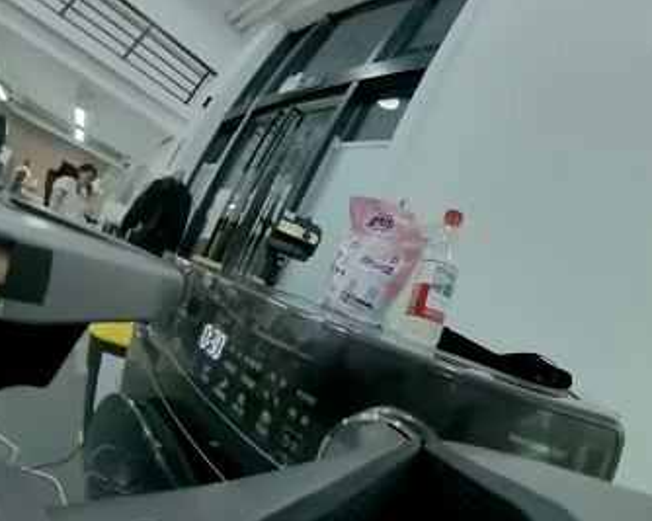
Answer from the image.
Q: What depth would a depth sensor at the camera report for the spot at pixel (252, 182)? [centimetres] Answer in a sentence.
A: In camera coordinates, the spot at pixel (252, 182) has a depth of 276 cm.
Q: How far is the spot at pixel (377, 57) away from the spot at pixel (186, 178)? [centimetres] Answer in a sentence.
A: The real-world distance between the spot at pixel (377, 57) and the spot at pixel (186, 178) is approximately 270 cm.
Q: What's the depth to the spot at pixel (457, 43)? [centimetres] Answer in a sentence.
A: The distance from the camera to the spot at pixel (457, 43) comes out to 133 cm.
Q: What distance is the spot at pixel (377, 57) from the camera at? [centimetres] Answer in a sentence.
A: The spot at pixel (377, 57) sits 232 cm from the camera.
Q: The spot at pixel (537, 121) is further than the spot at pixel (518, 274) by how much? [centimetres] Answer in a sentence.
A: The distance from the camera to the spot at pixel (537, 121) exceeds that to the spot at pixel (518, 274) by 12 cm.
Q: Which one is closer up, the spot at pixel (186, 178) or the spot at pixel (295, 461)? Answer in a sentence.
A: Between the spot at pixel (186, 178) and the spot at pixel (295, 461), the lens is nearest to the spot at pixel (295, 461).
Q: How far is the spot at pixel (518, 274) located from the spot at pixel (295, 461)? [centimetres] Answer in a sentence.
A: The Euclidean distance from the spot at pixel (518, 274) to the spot at pixel (295, 461) measures 87 cm.
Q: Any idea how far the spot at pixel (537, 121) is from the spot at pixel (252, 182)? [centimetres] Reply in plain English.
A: Straight-line distance, the spot at pixel (537, 121) to the spot at pixel (252, 182): 236 cm.
